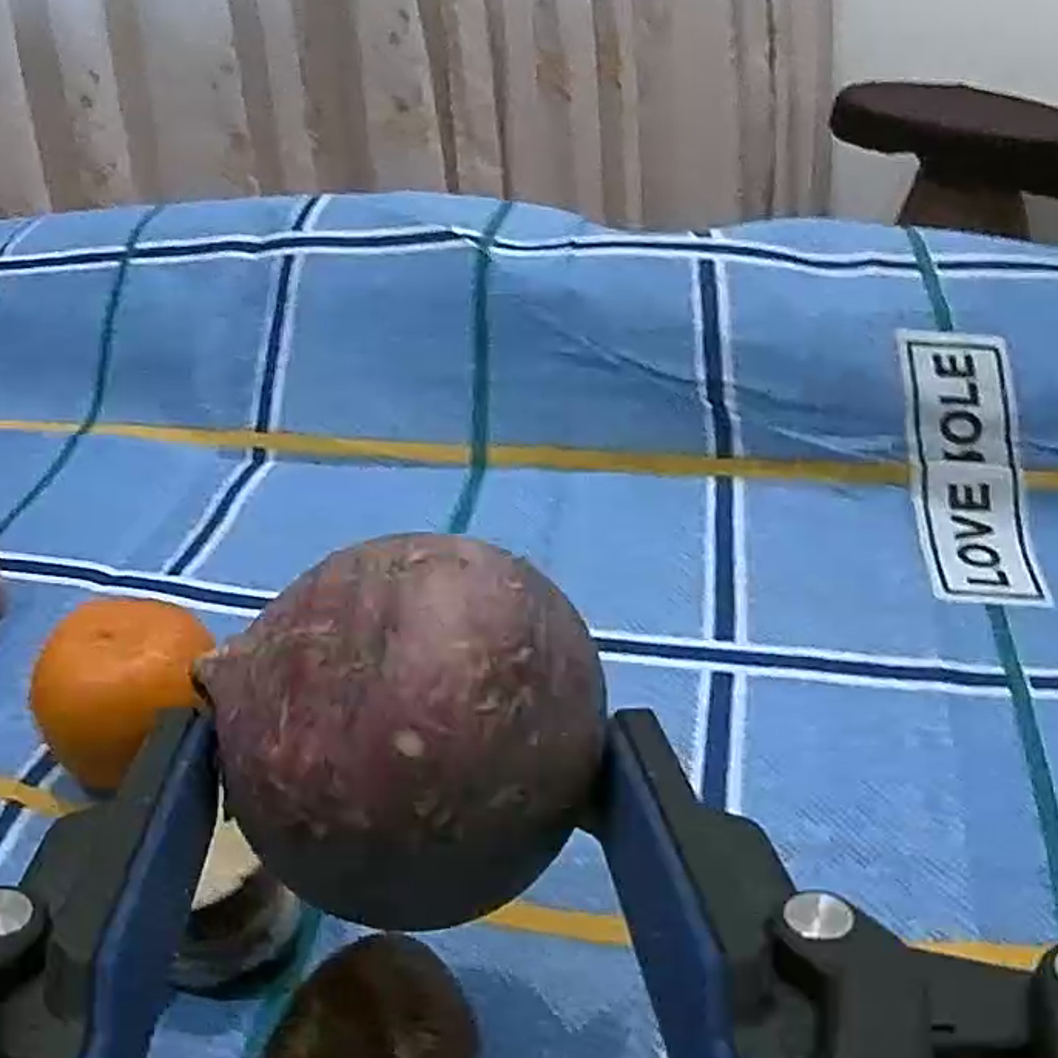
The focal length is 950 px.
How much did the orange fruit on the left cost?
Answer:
The photo can't show how much the orange fruit cost.
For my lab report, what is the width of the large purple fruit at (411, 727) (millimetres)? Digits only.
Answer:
47
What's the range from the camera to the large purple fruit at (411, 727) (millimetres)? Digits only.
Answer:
96
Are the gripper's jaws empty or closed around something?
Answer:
The gripper's jaws are closed around something.
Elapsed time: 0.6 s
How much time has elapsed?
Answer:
The elapsed time is 0.6 s.
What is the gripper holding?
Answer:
A round, purplish root vegetable or fruit
